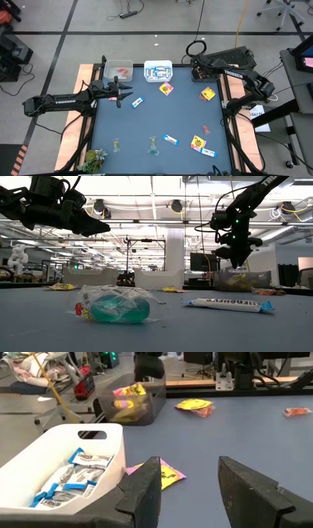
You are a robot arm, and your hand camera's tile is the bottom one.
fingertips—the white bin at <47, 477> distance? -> 35.5 cm.
